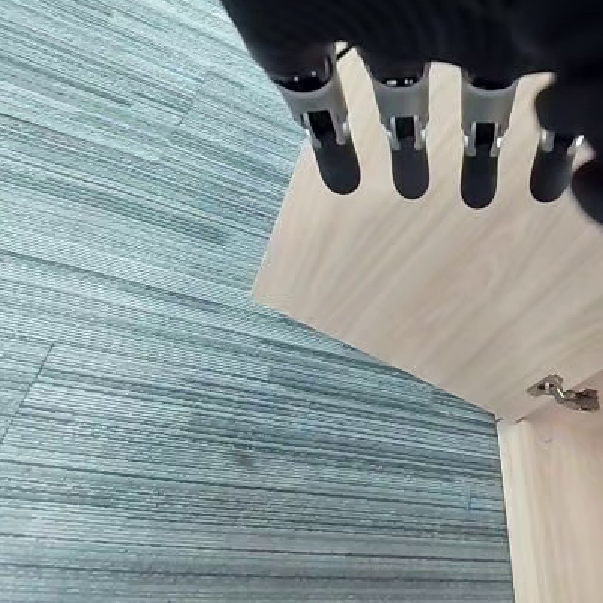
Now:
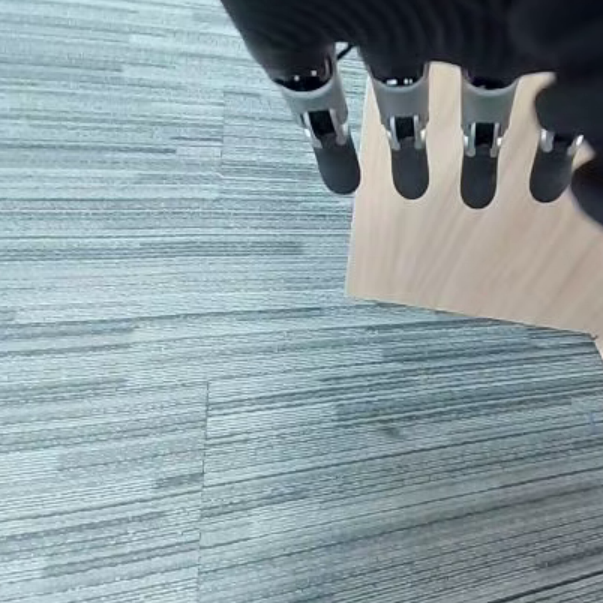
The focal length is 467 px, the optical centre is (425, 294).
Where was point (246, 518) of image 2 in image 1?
[29, 510]
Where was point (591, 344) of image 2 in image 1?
[492, 425]
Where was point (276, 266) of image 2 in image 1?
[190, 248]
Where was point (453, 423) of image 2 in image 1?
[318, 469]
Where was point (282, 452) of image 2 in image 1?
[106, 447]
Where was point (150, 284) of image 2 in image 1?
[37, 221]
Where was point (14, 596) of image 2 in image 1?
out of view
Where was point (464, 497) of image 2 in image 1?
[300, 554]
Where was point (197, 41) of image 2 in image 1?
[201, 18]
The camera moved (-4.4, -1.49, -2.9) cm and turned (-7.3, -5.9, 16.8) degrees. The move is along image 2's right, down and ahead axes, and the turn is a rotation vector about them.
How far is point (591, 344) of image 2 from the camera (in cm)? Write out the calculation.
In image 1: (492, 425)
Lens distortion: small
Corrected for the turn = (492, 425) rotated by (7.3, 5.9, -16.8) degrees = (566, 334)
Parallax in x = 566 - 591 = -25 px
Pixels from centre = 566 - 425 = 141 px
Depth = (focal length × move right - pixels from centre × move ahead) / parallax = (467 × (-4.4) - 141 × (-2.9)) / (-25) = (-2054.8 - (-408.9)) / (-25) = -1645.9 / (-25) = 65.8 cm
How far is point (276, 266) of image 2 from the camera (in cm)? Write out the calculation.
In image 1: (190, 248)
Lens distortion: small
Corrected for the turn = (190, 248) rotated by (7.3, 5.9, -16.8) degrees = (233, 253)
Parallax in x = 233 - 276 = -43 px
Pixels from centre = 233 - 425 = -192 px
Depth = (focal length × move right - pixels from centre × move ahead) / parallax = (467 × (-4.4) - (-192) × (-2.9)) / (-43) = (-2054.8 - 556.8) / (-43) = -2611.6 / (-43) = 60.7 cm
